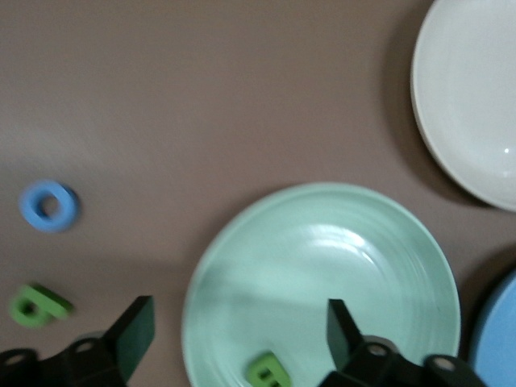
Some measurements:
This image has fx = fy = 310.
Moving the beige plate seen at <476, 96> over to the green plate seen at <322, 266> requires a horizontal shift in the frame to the left.
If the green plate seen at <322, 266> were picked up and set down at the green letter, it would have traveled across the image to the left.
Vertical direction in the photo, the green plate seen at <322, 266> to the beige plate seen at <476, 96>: up.
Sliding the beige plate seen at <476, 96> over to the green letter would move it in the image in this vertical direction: down.
